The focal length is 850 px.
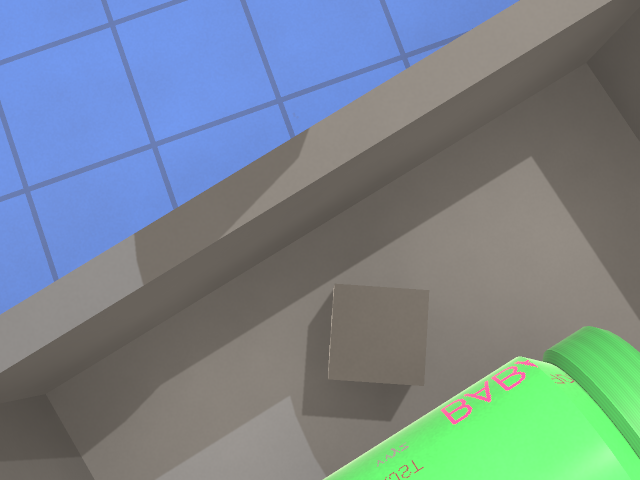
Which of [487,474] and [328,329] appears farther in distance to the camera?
[328,329]

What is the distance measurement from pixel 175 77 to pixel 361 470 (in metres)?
0.126

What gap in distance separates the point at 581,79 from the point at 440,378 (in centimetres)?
9.5

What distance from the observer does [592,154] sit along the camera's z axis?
24.3cm

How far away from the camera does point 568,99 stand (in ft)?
0.802

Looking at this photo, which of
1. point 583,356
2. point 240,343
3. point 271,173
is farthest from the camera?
point 240,343

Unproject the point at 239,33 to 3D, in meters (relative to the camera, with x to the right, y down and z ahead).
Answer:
(-0.024, -0.061, 0.250)

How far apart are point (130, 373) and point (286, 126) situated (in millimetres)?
83

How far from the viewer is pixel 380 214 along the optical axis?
24.1 cm

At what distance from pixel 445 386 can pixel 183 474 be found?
76mm

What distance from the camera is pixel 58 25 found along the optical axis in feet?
0.823

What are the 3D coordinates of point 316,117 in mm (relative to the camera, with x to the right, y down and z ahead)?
(-1, -36, 247)

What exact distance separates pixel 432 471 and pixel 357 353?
0.130ft

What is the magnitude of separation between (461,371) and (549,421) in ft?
0.184

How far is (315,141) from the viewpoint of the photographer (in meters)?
0.170

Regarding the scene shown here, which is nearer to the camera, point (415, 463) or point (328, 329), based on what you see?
point (415, 463)

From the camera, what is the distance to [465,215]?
0.241m

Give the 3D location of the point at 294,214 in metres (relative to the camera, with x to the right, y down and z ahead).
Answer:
(-0.006, -0.006, 0.194)

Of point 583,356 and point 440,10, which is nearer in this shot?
point 583,356

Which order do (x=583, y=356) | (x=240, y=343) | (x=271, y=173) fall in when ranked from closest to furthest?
(x=271, y=173)
(x=583, y=356)
(x=240, y=343)

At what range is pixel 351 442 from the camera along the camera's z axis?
23.4 centimetres

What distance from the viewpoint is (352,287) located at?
0.215 m

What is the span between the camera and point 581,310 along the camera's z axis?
238 mm
